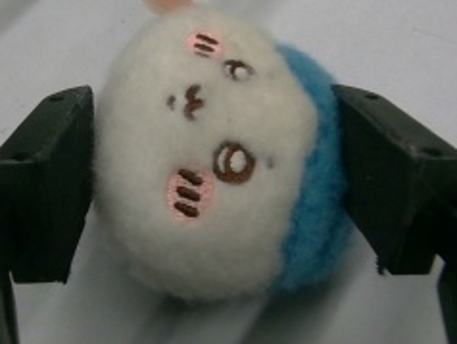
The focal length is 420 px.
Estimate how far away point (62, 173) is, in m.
0.07
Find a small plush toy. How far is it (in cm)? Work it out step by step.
Location: (217, 154)
Opposite edges: (96, 157), (338, 127)
Span in the image = sqrt((338 - 96)^2 + (157 - 127)^2) = 244 px
Physical span: about 5.3 cm
Depth = focal length * physical span / span in the image = 420 * 5.3 / 244 = 9.1 cm
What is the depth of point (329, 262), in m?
0.09
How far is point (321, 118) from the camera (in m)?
0.09
